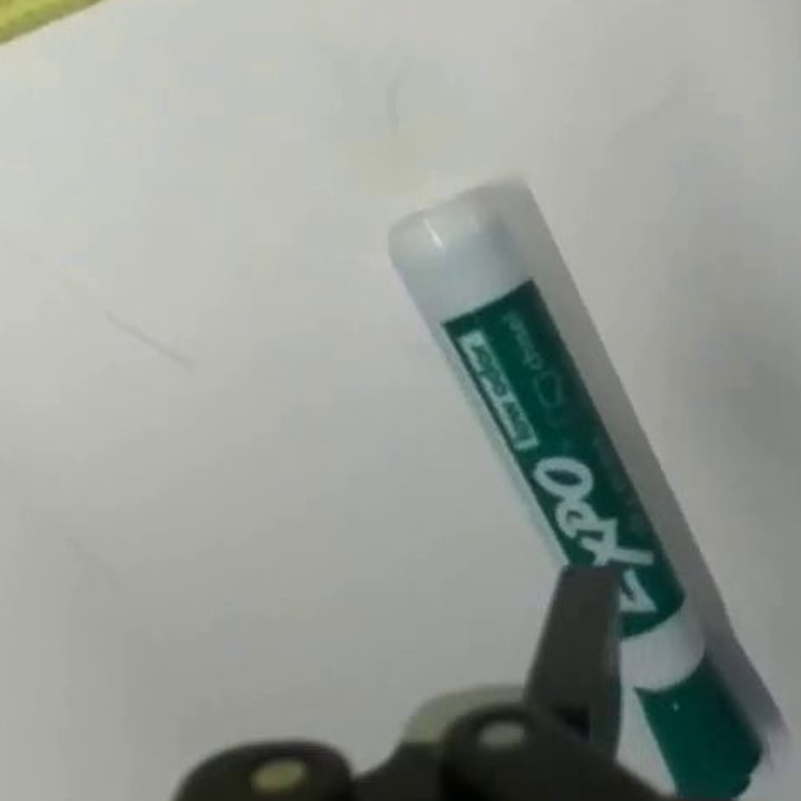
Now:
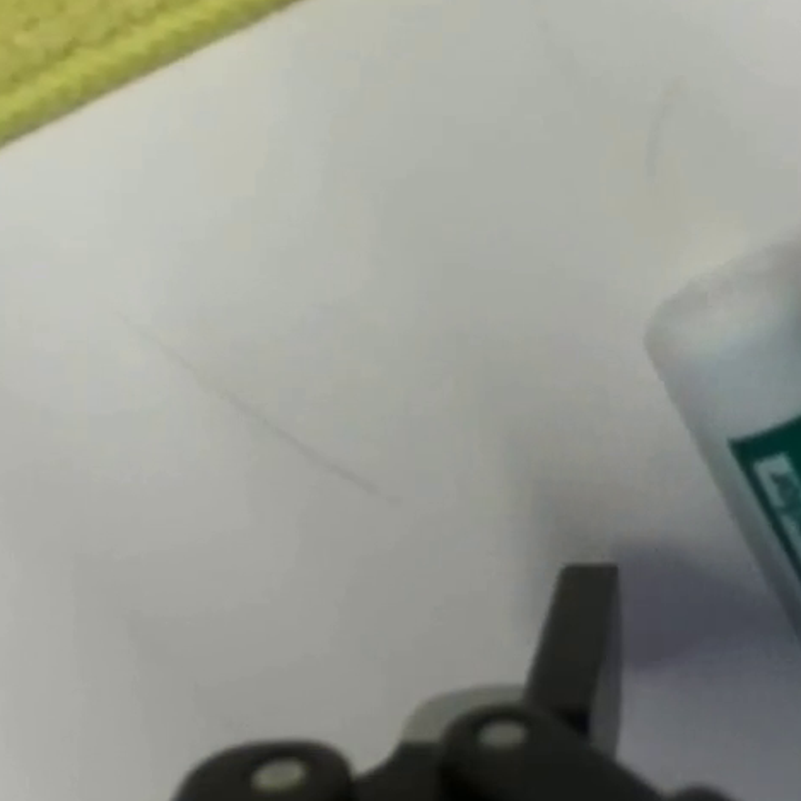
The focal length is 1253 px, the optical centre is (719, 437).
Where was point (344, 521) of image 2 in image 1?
[160, 384]
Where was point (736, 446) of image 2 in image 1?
[447, 325]
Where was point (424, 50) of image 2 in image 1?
[218, 31]
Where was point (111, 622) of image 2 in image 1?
out of view
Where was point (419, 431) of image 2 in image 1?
[218, 315]
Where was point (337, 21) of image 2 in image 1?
[152, 8]
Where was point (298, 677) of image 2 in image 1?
[125, 504]
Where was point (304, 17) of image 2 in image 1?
[127, 4]
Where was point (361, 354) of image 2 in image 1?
[172, 256]
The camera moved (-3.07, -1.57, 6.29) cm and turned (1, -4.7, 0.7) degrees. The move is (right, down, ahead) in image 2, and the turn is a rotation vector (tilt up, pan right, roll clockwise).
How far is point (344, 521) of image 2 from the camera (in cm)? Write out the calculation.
Same point in image 1: (160, 384)
Lens distortion: small
Corrected for the turn = (160, 384) rotated by (-1, 4.7, -0.7) degrees = (279, 413)
Disparity in y = 413 - 521 = -108 px
Pixels from centre = 413 - 437 = -24 px
Depth = (focal length * move down - pixels from centre * move ahead) / disparity = (1253 * (-1.57) - (-24) * 6.29) / (-108) = (-1967.21 - (-150.96)) / (-108) = -1816.25 / (-108) = 16.8 cm
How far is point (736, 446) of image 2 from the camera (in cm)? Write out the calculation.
Same point in image 1: (447, 325)
Lens distortion: small
Corrected for the turn = (447, 325) rotated by (-1, 4.7, -0.7) degrees = (552, 351)
Disparity in x = 552 - 736 = -184 px
Pixels from centre = 552 - 719 = -167 px
Depth = (focal length * move right - pixels from centre * move ahead) / disparity = (1253 * (-3.07) - (-167) * 6.29) / (-184) = (-3846.71 - (-1050.43)) / (-184) = -2796.28 / (-184) = 15.2 cm
